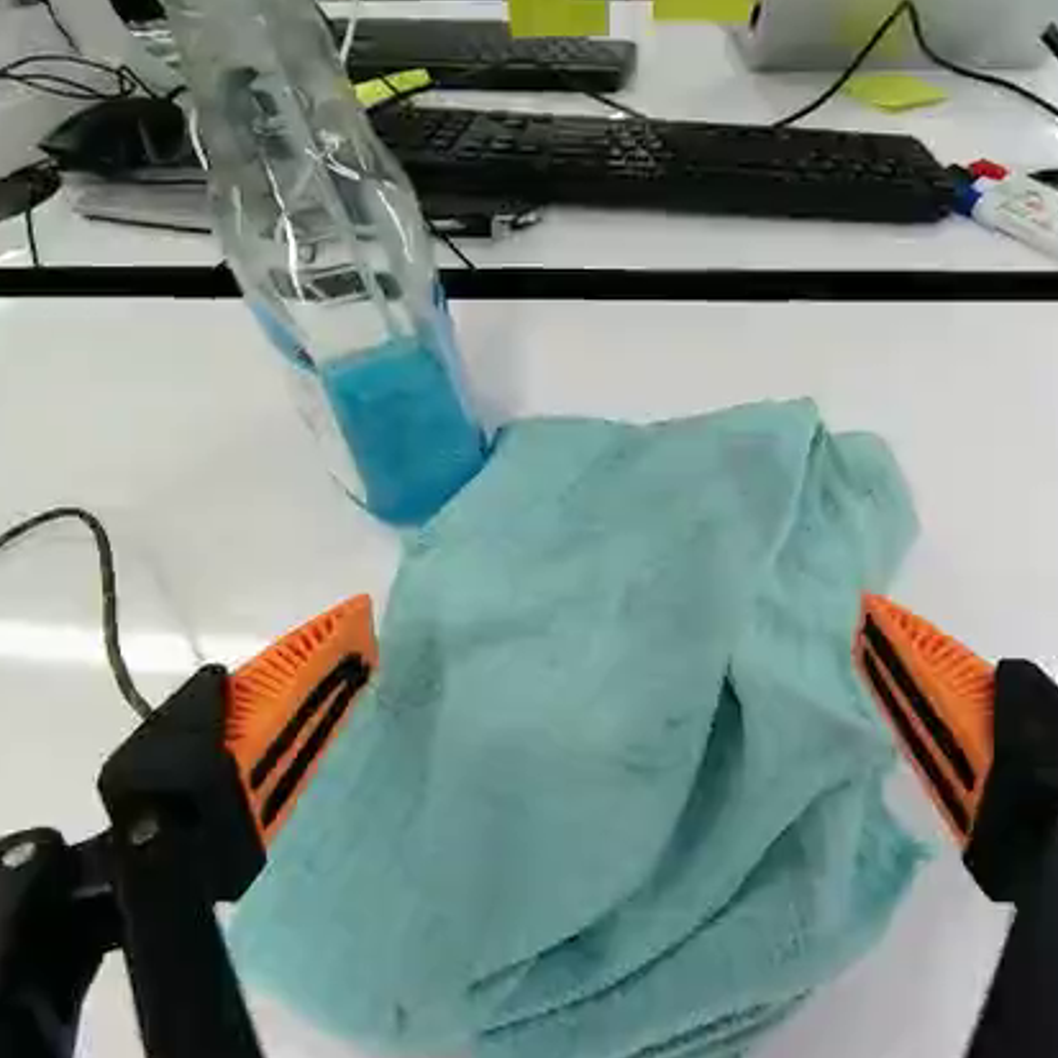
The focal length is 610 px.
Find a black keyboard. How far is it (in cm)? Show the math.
Location: (462, 52)
Edges: (355, 50), (634, 60)
Size in pixels = √((634 - 355)² + (60 - 50)²) = 279 px
Physical size ≈ 28.3 cm
Distance = focal length × physical size / size in pixels = 610 × 28.3 / 279 = 61.9 cm
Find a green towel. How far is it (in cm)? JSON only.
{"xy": [593, 836], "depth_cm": 17.0}
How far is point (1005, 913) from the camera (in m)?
0.19
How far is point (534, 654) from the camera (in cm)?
20.7
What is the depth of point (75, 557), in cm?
26.7
